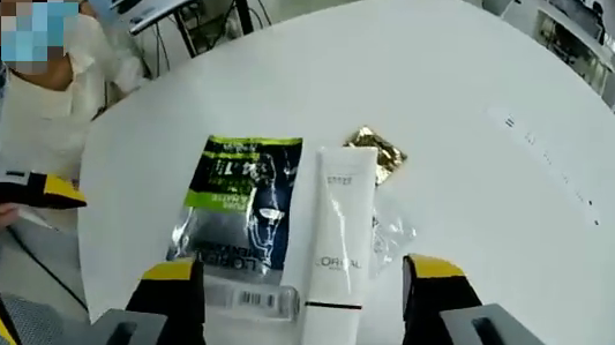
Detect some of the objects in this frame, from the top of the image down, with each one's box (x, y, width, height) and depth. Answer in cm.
gold foil packet: [345, 126, 62, 60], 24.9 cm
clear plastic wrapper: [167, 136, 135, 150], 22.1 cm
clear plastic wrapper: [369, 187, 48, 91], 20.2 cm

